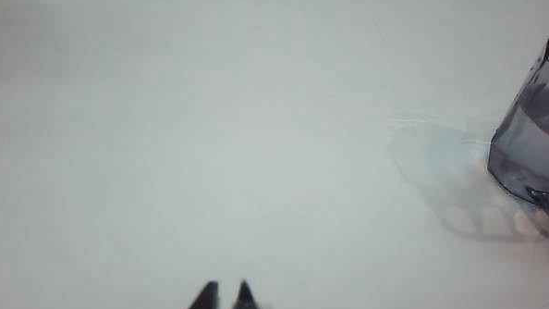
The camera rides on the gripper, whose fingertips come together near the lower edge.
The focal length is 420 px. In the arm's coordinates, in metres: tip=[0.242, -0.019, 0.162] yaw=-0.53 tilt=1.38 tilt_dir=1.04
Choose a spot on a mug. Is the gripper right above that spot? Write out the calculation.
Mug: at (530, 139)
Spot straight below the gripper: below the picture
Error right in the picture ≈ 0.189 m
Error up in the picture ≈ 0.170 m
Picture right, in the arm's axes = (cos(yaw), sin(yaw)) = (cos(-0.53), sin(-0.53)) = (0.863, -0.506)
Picture up, in the arm's axes = (-sin(yaw), cos(yaw)) = (0.506, 0.863)
Move = error right · picture right + error up · picture up = 0.189 · (0.863, -0.506) + 0.170 · (0.506, 0.863) = (0.249, 0.051) m
Goal = tip + move = (0.242, -0.019) + (0.249, 0.051) = (0.491, 0.032) m
Length of the move = √(0.249² + 0.051²) = 0.254 m
Lined up (within 0.02 m)? 0.254 ≥ 0.02, so no
